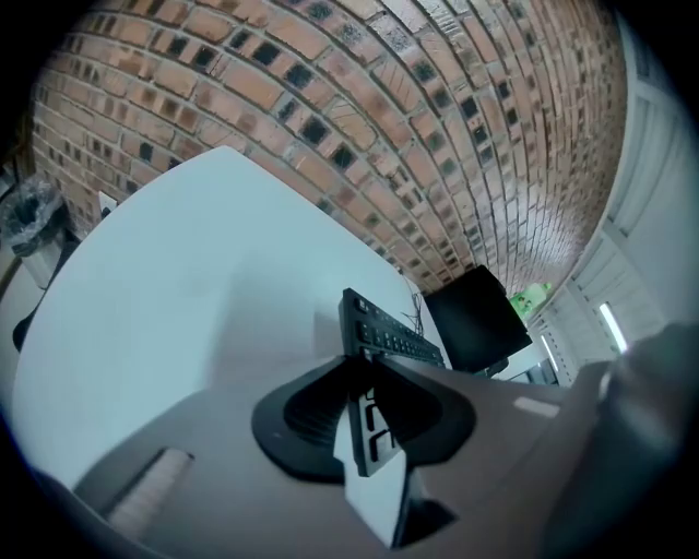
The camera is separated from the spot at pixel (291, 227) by 264 mm.
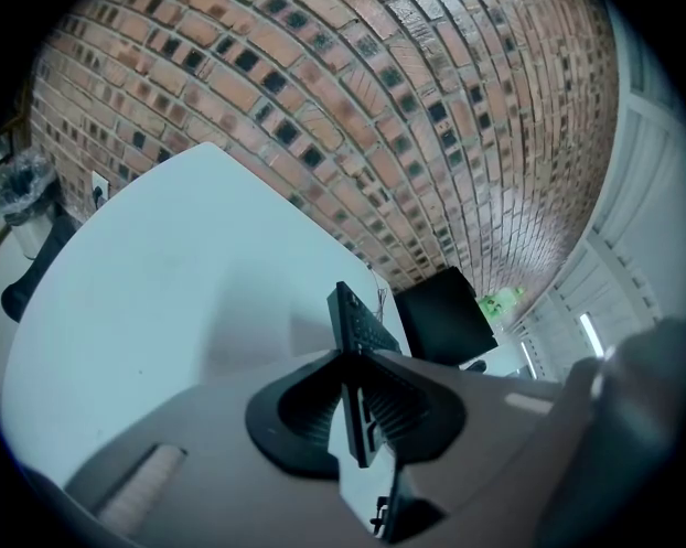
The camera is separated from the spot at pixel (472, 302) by 568 mm.
